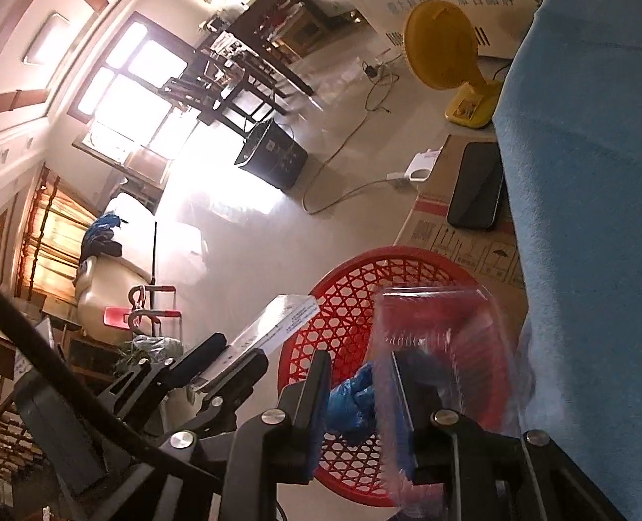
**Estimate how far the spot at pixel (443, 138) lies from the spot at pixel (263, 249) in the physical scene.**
Around 40.0 inches.

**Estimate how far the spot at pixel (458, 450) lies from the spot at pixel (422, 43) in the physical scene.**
Around 39.9 inches.

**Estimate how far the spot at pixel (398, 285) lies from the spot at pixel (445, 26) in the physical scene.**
Around 35.7 inches.

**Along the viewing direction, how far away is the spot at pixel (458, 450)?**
Around 2.3 inches.

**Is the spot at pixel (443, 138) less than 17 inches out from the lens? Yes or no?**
No.

